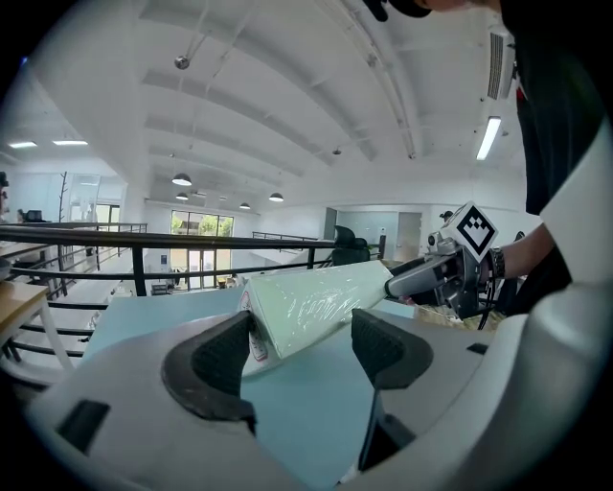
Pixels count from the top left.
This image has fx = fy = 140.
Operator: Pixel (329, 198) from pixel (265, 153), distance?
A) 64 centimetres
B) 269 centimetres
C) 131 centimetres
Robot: B
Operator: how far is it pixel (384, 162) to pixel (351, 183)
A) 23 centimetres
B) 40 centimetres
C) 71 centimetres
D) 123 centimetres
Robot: D
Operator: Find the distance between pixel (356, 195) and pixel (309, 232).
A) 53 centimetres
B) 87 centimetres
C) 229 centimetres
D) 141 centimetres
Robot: C
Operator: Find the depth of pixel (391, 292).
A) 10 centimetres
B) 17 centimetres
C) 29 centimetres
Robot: B
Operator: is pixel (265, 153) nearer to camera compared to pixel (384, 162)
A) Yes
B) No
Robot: B
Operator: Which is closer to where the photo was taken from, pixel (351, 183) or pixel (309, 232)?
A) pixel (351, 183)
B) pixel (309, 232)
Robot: A
